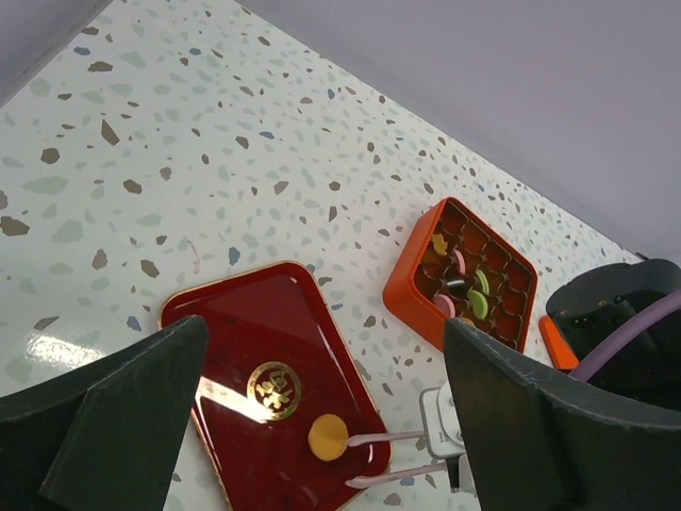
How far is it, along the gripper's heading, from the fingertips to the orange cookie at (327, 437)?
Answer: About 0.058 m.
How far to the side of the end effector does the tray at (280, 369) lie?
Answer: 0.058 m to the left.
How far forward along the approach axis does the tray at (280, 369) sit relative to the gripper's fingertips?
Answer: About 0.114 m.
